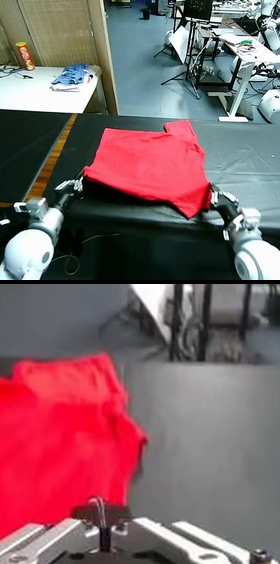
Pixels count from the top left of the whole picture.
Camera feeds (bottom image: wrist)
Distance of the surface at (x=14, y=340) from the lens in cm? Just the number.
343.2

Distance of the surface at (x=140, y=337) from the lens in cm? Just the number.
358.4

Distance of the surface at (x=208, y=521) from the lens in cm? Just the number.
37.8

Distance of the surface at (x=49, y=354) from the lens in cm? Just the number.
316.3

Distance of the surface at (x=166, y=520) from the lens in cm? Just the number.
37.5

Distance of the surface at (x=262, y=396) from the lens in cm? Just the number.
61.1

